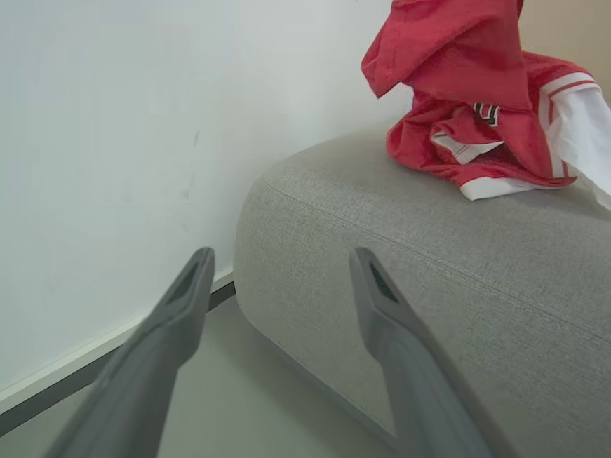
Q1. I'd like the distance from the camera to the clothing located at 461,120. Measure in inches. Just the number.
A1. 13.7

Q2. What depth would a depth sensor at the camera report for the pale wall located at 5,154, in inches? Just the number.
A2. 12.8

Q3. By how much does the camera's distance to point 378,71 exceed its distance to point 591,456, in inches? Just the number.
A3. 3.7

Q4. Verify: point 284,381 has smaller depth from the camera than point 514,226. (Y/N)
A4. N

Q5. Between point 271,410 and point 309,88, what's closest to the camera?
A5. point 271,410

Q6. Guess how far point 154,105 is from the lens. Measure in inches. Just the number.
A6. 17.1

Q7. How far from the clothing located at 461,120 is the pale wall located at 5,154, in inches? Just the number.
A7. 18.5

